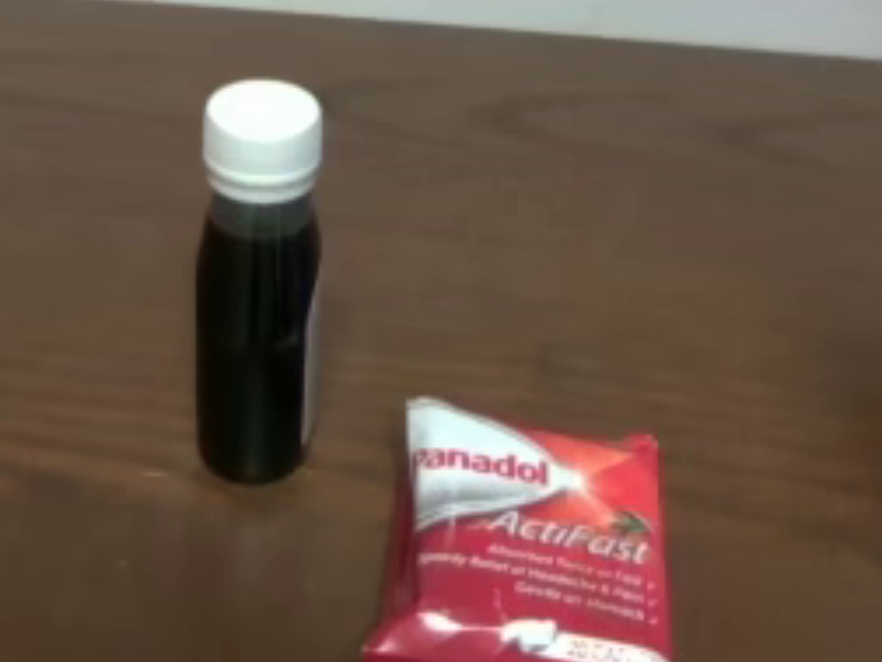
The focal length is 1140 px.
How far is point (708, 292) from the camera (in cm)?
42.2
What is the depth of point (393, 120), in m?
0.52
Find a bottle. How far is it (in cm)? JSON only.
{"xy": [264, 113], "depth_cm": 28.1}
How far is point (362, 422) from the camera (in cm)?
35.1
